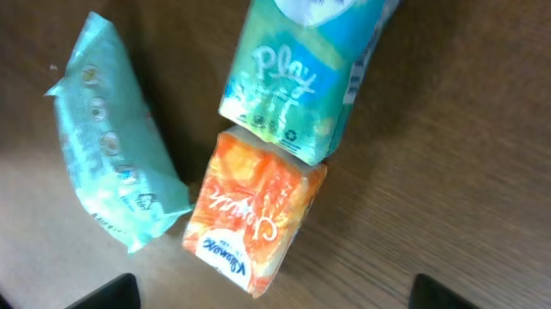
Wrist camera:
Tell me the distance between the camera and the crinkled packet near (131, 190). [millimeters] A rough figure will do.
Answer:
171 millimetres
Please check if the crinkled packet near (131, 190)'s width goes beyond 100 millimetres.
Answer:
no
